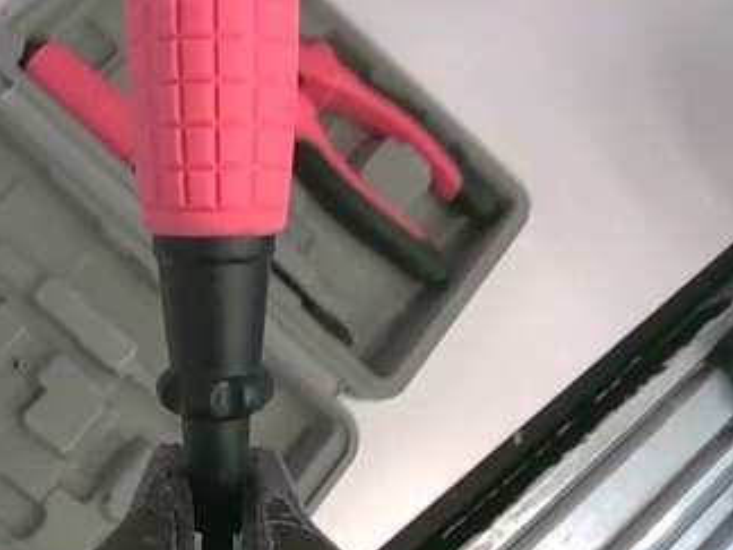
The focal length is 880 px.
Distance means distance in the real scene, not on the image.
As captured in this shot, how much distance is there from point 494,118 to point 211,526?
1.093 ft

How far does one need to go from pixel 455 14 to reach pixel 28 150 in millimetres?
214

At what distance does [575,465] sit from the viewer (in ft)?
1.280

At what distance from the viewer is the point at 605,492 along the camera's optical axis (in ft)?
1.288

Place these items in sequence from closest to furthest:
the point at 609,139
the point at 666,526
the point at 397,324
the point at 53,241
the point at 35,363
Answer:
the point at 35,363, the point at 53,241, the point at 397,324, the point at 666,526, the point at 609,139

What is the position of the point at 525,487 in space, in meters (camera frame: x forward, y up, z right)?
(0.377, -0.090, 0.066)

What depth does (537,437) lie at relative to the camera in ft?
1.277

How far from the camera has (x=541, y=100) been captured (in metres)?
0.439

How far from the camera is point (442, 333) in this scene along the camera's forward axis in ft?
1.164

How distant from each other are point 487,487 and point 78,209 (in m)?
0.201

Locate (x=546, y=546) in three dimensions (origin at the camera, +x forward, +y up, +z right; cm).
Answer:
(37.2, -11.4, 7.4)

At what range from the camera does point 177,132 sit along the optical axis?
0.106m

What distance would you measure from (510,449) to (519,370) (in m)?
0.035

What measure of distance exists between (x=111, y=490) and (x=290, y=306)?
9.4cm

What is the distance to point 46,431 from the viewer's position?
0.932ft

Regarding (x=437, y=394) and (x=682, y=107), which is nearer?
(x=437, y=394)

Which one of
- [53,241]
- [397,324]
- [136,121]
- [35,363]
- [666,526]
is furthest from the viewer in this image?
[666,526]

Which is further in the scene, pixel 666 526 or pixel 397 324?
pixel 666 526

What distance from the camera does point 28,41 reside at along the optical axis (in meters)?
0.318

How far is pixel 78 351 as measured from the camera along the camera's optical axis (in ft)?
0.987

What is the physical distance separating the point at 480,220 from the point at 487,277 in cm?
2.8

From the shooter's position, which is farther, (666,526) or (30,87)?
(666,526)

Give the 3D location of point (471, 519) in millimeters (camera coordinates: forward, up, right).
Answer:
(364, -101, 43)
